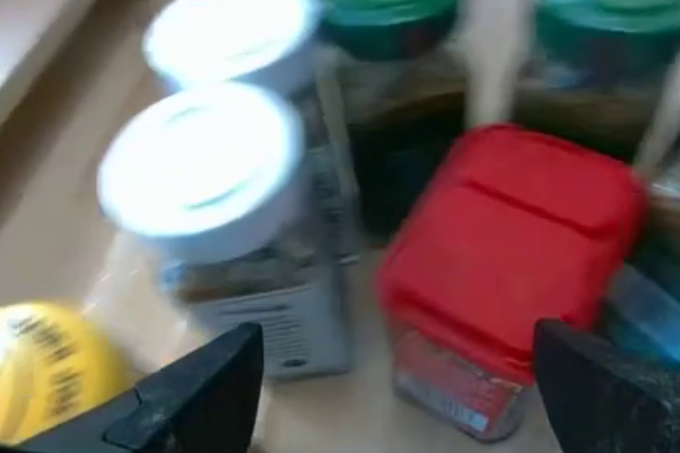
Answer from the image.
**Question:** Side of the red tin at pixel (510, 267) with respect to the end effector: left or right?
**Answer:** Right, that's it.

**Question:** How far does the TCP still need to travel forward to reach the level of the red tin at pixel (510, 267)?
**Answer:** 24 mm.

